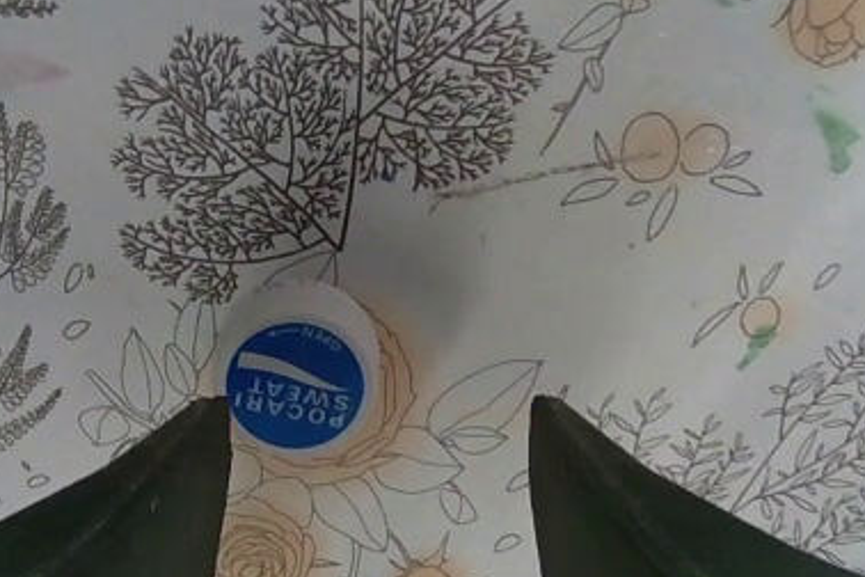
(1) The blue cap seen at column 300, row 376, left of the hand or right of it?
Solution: I'd say left.
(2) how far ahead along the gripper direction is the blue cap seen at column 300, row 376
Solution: 0.4 inches from the fingertips.
